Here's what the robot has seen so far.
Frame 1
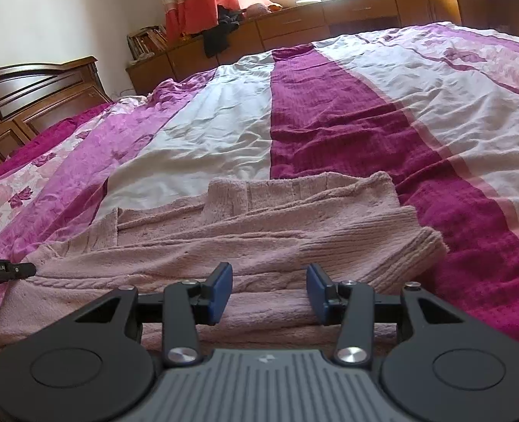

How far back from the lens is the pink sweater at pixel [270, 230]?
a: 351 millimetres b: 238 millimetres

b

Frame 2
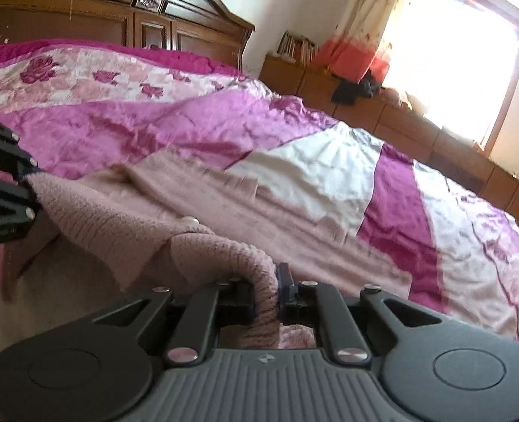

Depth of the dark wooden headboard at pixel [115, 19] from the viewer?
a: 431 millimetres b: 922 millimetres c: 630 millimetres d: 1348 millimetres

b

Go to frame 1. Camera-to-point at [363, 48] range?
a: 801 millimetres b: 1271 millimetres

a

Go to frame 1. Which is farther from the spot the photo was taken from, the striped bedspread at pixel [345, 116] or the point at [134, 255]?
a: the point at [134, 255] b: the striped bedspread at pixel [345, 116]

b

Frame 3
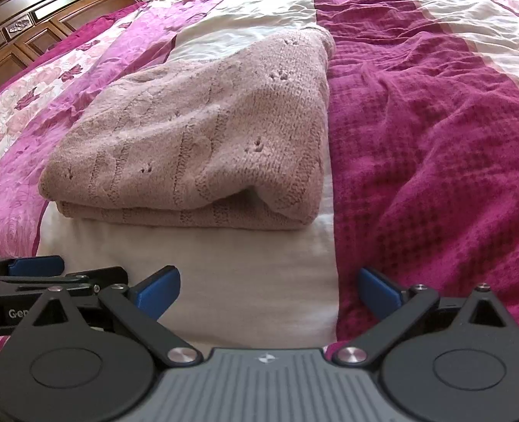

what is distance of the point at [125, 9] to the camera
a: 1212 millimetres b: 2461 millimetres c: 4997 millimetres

a

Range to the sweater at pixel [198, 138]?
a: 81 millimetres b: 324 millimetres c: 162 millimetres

c

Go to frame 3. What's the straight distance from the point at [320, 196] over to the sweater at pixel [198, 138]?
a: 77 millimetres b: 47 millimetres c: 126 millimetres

a

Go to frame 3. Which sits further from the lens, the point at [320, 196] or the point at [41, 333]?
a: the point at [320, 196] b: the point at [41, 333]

a

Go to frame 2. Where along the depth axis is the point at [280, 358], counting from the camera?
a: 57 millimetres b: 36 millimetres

a

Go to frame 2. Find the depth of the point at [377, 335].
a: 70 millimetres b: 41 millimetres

a

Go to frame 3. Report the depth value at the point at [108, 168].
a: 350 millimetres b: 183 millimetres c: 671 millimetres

b

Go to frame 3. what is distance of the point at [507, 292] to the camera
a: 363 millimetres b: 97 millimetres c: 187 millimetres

b

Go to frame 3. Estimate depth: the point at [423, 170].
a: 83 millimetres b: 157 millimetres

b

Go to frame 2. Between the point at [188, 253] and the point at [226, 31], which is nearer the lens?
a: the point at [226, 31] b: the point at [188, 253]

b

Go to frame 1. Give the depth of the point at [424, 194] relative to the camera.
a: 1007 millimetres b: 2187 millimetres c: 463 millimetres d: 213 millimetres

d

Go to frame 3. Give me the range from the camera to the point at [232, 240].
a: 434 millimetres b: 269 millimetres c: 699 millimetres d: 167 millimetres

d

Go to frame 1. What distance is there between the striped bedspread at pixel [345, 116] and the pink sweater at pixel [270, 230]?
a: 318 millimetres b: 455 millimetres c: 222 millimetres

c

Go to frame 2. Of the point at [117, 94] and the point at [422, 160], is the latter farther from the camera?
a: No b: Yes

b

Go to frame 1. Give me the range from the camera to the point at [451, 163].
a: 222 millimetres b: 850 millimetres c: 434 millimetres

a

